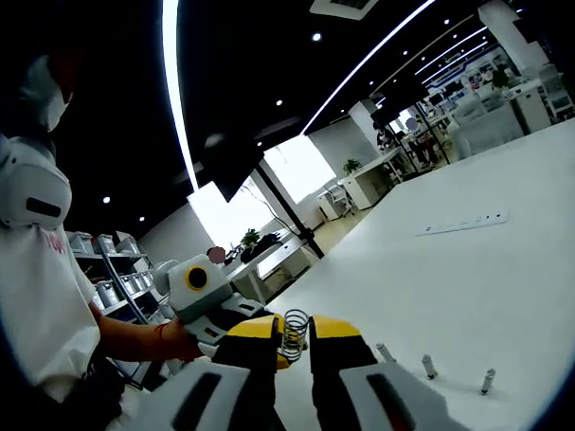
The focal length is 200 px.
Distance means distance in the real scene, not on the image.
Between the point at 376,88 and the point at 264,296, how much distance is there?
615.5 centimetres

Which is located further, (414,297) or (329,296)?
(329,296)

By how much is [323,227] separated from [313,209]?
571mm

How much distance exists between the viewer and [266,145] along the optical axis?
5.175m

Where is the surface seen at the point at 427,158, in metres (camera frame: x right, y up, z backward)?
(3.145, 1.330, -3.583)

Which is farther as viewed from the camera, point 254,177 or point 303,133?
point 303,133

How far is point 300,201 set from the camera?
5.184 meters

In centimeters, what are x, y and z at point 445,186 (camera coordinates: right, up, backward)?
(64.5, 12.9, -62.5)

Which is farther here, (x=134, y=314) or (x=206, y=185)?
(x=206, y=185)

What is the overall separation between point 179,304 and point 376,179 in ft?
14.134

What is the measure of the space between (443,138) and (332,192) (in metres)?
3.456

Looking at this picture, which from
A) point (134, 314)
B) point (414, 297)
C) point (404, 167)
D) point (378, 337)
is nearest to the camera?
point (378, 337)

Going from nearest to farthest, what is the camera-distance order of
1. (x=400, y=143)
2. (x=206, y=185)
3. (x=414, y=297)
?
(x=414, y=297) < (x=400, y=143) < (x=206, y=185)

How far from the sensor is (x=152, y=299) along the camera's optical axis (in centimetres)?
221.2

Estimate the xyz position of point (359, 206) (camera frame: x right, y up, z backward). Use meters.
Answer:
(1.511, 0.208, -4.018)

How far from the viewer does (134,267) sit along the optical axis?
272.6 cm

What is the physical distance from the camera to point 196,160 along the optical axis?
3.769 metres

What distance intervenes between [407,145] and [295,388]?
16.938 feet

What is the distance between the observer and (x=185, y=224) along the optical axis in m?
4.234

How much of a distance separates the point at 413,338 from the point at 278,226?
4.519 m

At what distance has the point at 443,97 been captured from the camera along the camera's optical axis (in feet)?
15.002

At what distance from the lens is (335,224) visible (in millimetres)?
4468

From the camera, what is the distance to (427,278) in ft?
1.091
